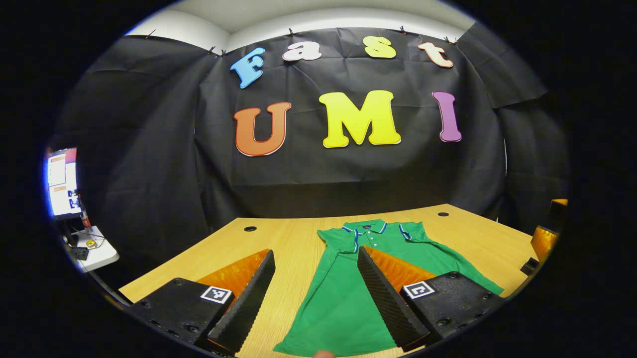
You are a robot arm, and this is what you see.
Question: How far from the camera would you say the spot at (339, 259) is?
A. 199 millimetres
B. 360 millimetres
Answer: B. 360 millimetres

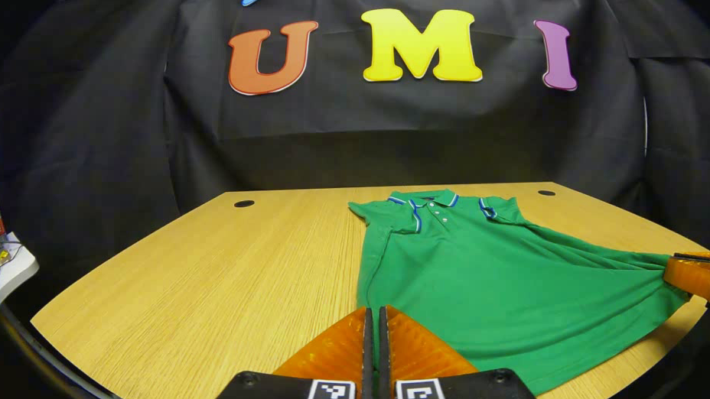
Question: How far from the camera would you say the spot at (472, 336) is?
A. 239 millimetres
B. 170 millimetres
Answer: B. 170 millimetres

